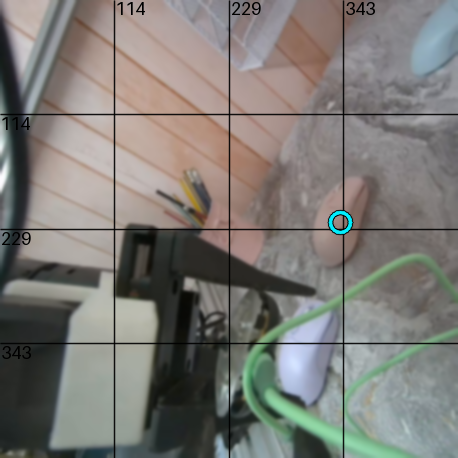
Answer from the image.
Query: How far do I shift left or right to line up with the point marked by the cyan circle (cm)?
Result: It's 9.7 cm to the right.
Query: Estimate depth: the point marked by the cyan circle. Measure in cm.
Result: Its depth is about 34.8 cm.
